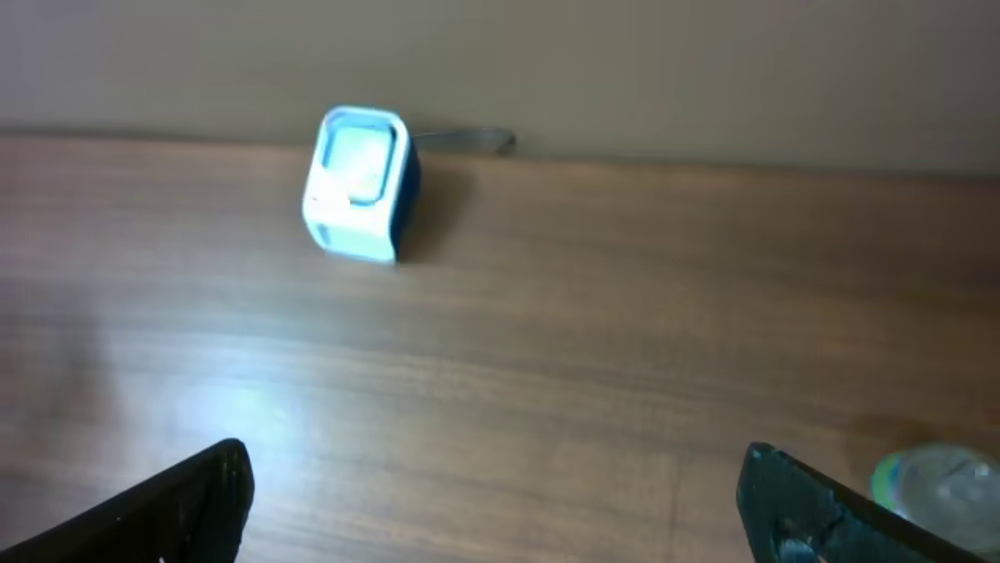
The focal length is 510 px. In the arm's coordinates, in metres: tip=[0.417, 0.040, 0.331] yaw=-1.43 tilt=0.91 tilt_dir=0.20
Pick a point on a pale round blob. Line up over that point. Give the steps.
Pale round blob: at (936, 473)
Spot straight below the gripper: (527, 526)
Error right in the image ≈ 0.290 m
Error up in the image ≈ 0.035 m
Image right, in the arm's axes = (cos(yaw), sin(yaw)) = (cos(-1.43), sin(-1.43)) = (0.140, -0.990)
Image up, in the arm's axes = (-sin(yaw), cos(yaw)) = (0.990, 0.140)
Move = error right × image right + error up × image up = 0.290 × (0.140, -0.990) + 0.035 × (0.990, 0.140) = (0.075, -0.282) m
Goal = tip + move = (0.417, 0.040) + (0.075, -0.282) = (0.492, -0.242) m
Distance to move = √(0.075² + (-0.282)²) = 0.292 m
Lined up to begin with (within 0.02 m)? 0.292 ≥ 0.02, so no
